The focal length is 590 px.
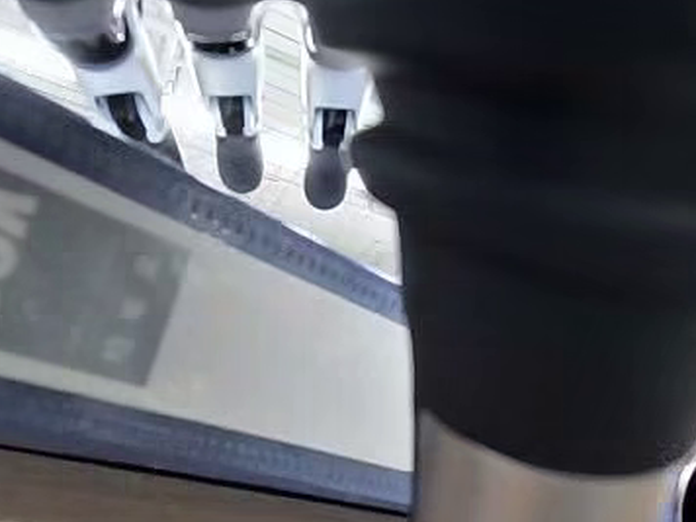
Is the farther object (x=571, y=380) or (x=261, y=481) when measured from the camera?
(x=261, y=481)

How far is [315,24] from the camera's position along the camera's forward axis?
0.230 feet

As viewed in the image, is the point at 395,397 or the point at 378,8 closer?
the point at 378,8

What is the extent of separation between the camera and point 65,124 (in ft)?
0.233

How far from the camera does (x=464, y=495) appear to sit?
0.064 m

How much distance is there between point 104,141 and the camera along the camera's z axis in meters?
0.073

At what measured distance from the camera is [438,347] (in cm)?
6.3

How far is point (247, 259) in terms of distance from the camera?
8.5cm

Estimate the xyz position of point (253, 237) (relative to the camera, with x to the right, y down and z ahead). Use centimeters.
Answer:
(-1.4, -0.3, 8.5)

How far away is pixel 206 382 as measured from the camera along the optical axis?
3.32 inches

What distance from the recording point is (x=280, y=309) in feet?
0.290

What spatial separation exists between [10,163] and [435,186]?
0.049 meters

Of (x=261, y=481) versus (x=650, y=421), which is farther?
(x=261, y=481)

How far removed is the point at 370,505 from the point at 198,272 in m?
0.051

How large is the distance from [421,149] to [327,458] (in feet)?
0.185

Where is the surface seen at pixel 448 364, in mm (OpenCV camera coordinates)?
(11, 11, 62)

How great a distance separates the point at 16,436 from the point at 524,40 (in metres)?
0.103

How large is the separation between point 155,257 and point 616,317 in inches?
3.14

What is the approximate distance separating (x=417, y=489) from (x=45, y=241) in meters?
0.074

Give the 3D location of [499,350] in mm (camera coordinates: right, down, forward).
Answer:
(15, 9, 57)

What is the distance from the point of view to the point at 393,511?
9.7cm
